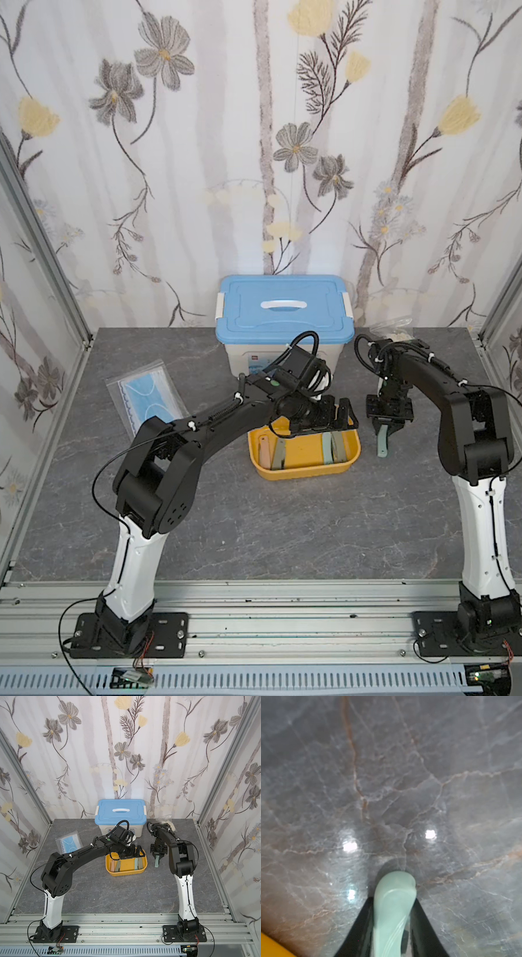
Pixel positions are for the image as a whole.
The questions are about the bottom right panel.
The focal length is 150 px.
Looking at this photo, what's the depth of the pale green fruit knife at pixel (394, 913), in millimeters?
Its depth is about 86 mm.
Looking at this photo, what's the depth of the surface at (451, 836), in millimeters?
Its depth is about 72 mm.
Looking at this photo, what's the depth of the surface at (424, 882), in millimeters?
Its depth is about 88 mm.
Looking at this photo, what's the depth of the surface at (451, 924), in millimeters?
Its depth is about 116 mm.
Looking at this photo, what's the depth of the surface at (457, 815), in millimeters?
Its depth is about 66 mm.
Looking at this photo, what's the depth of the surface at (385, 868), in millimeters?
Its depth is about 81 mm.
